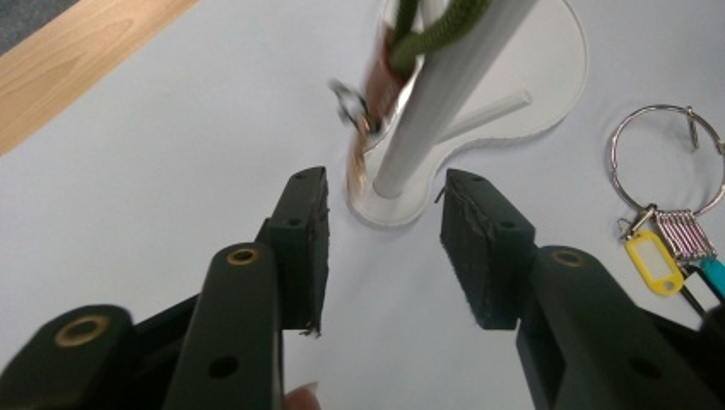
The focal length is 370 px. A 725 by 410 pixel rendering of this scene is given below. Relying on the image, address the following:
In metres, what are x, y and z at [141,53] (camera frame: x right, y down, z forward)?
(-0.162, -0.111, 0.270)

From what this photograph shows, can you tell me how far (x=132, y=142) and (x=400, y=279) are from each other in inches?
8.12

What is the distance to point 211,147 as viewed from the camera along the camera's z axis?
0.258 metres

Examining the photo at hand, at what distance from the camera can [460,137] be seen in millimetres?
265

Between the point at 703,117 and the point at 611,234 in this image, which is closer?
the point at 611,234

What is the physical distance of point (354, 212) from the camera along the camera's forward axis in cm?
25.7

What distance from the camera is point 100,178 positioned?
0.246 meters

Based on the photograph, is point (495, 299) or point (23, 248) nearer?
point (495, 299)

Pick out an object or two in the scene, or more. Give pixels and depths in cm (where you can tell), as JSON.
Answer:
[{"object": "small coppery fob", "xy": [377, 103], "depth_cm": 14.5}, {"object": "green cord", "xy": [431, 29]}]

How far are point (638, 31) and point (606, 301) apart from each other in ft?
1.196

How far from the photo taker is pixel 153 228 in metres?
0.242

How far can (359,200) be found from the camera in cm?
24.9

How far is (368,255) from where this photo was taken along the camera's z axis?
0.251m

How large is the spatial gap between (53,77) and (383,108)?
28.7 centimetres

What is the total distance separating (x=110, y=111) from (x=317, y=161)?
0.148m

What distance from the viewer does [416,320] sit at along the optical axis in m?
0.245

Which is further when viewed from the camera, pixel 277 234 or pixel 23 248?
pixel 23 248

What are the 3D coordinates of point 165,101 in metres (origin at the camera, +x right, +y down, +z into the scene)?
(-0.141, -0.074, 0.263)
